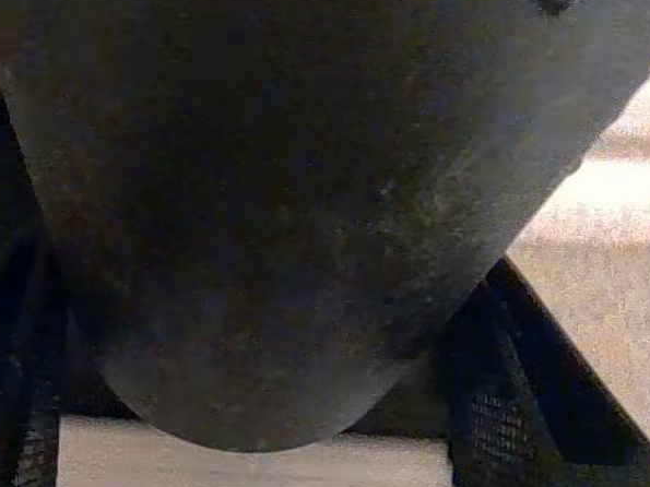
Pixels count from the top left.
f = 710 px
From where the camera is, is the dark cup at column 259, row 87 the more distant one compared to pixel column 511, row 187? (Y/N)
N
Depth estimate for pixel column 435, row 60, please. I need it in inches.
2.6 in, roughly.
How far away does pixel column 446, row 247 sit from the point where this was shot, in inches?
Approximately 3.7 in.
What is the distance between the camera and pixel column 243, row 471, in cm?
Somewhere near 14.7 cm.
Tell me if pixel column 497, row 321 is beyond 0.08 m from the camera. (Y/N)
Y
